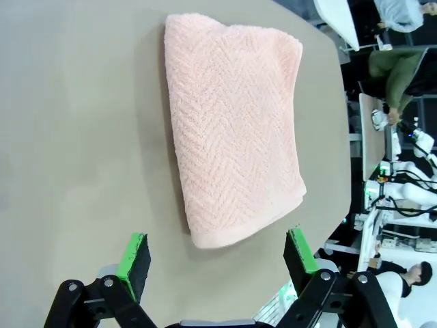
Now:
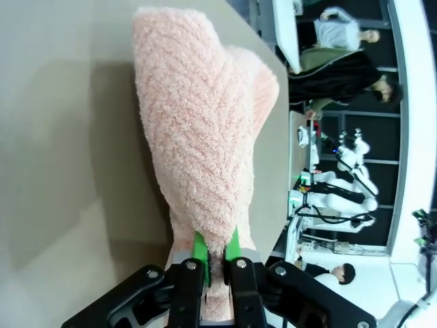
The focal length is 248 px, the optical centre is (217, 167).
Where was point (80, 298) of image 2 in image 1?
[18, 237]
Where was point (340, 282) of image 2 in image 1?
[416, 283]
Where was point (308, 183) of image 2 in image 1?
[387, 173]
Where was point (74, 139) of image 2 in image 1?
[15, 101]
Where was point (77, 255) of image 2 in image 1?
[16, 196]
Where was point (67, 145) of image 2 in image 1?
[10, 106]
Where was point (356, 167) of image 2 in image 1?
[432, 152]
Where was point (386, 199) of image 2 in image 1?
out of view
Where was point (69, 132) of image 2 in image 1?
[12, 96]
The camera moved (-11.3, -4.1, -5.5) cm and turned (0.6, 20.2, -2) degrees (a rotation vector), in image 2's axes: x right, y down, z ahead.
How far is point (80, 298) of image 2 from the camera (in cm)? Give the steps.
Same point in image 1: (18, 237)
Lens distortion: too large to triangulate
Depth ≈ 14.1 cm
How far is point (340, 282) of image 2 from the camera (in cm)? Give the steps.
Same point in image 1: (416, 283)
Lens distortion: too large to triangulate
Depth ≈ 220.9 cm
